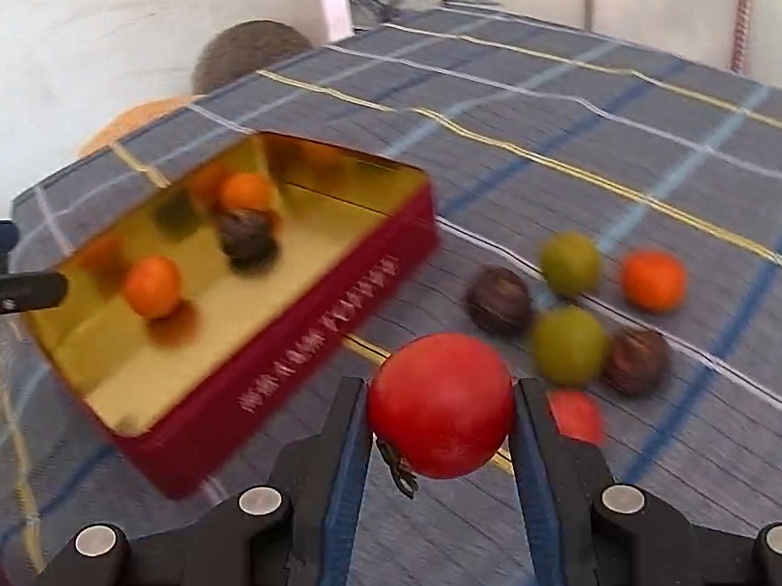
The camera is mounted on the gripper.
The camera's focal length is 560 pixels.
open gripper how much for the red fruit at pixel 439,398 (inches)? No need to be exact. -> 1
